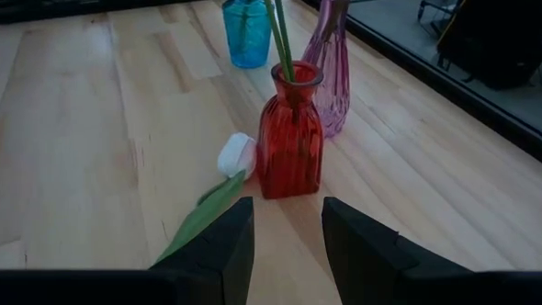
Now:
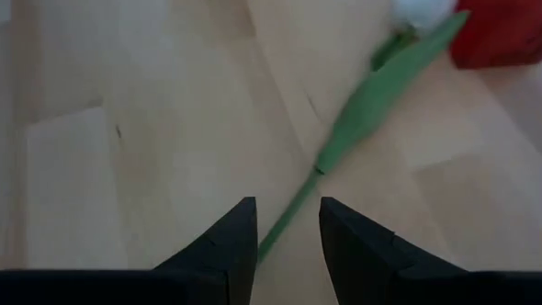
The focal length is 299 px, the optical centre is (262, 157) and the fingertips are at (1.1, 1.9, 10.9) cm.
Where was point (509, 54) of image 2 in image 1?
[290, 189]
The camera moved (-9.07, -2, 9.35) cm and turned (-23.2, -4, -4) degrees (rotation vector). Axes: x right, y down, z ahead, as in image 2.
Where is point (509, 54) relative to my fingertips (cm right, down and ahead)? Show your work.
Match in image 1: (290, 189)
Lens distortion: small
With the camera's turn undone = (290, 189) rotated by (23.2, 4, 4) degrees = (315, 68)
Parallax in x = 315 - 509 = -194 px
Pixels from centre = 315 - 262 = 53 px
Depth = (focal length * move right - pixels from centre * move ahead) / parallax = (299 * (-9.07) - 53 * 9.35) / (-194) = (-2711.93 - 495.55) / (-194) = -3207.48 / (-194) = 16.5 cm
Right of the camera: about 13.8 cm
Down from the camera: about -5.8 cm
Offset = (right, down, depth) - fingertips = (13.8, -5.8, 16.5) - (1.1, 1.9, 10.9) = (12.7, -7.7, 5.6) cm
Between the fingers? no
